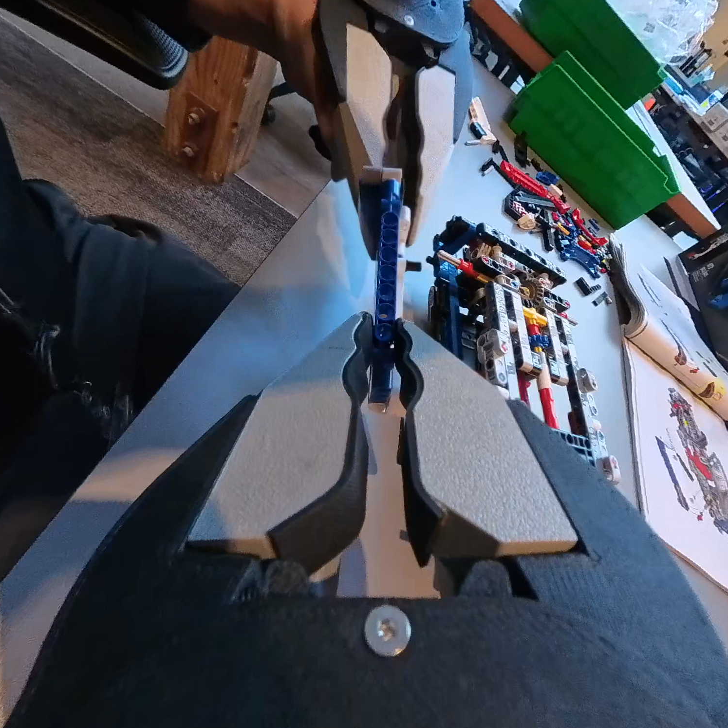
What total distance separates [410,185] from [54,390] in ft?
0.695

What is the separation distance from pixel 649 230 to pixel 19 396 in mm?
1028

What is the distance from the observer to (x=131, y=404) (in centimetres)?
26.9

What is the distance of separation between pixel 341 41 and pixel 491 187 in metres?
0.344

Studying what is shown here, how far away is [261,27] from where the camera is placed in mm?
271

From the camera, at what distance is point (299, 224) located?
0.278 metres

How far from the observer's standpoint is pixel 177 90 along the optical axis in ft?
3.388

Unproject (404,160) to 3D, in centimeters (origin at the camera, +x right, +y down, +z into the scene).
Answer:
(2.5, -11.9, 22.7)

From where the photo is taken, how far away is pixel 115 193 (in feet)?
3.376

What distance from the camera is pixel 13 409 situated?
0.613ft

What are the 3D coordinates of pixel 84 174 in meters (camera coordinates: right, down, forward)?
(-0.686, -0.473, 1.013)

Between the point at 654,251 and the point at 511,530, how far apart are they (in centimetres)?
90.3

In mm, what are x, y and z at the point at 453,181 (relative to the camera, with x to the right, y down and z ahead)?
(105, -208, 438)

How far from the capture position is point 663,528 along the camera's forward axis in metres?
0.315

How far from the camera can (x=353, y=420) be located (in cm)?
9.0

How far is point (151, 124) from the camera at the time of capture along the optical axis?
1200 mm
